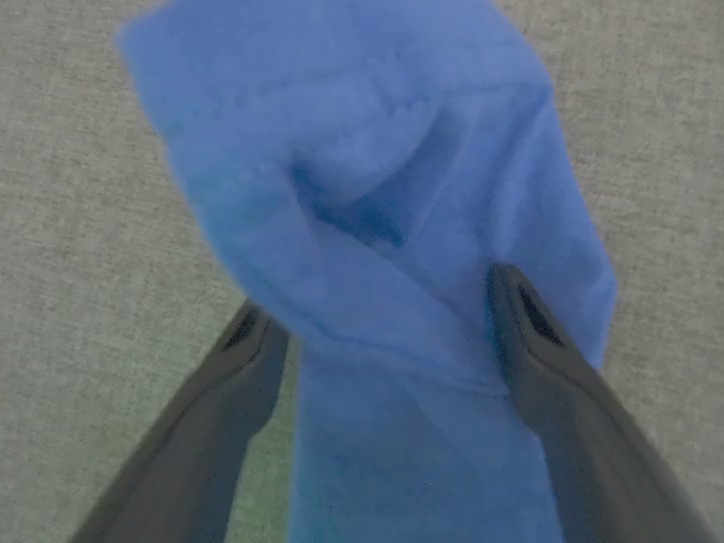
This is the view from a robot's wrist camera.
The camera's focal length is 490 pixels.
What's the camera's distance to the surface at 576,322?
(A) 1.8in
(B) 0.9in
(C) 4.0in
(C) 4.0in
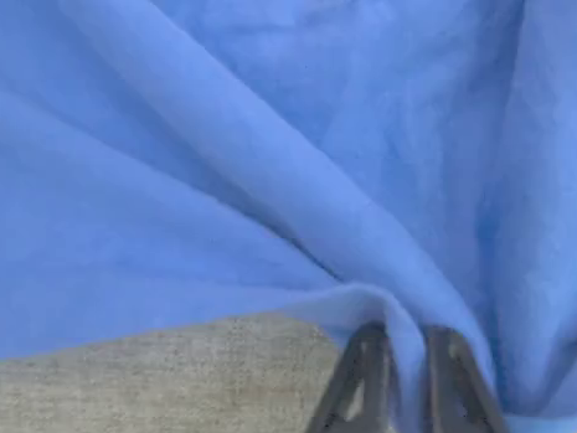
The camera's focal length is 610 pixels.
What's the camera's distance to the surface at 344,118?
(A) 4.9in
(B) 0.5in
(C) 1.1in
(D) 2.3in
(A) 4.9in
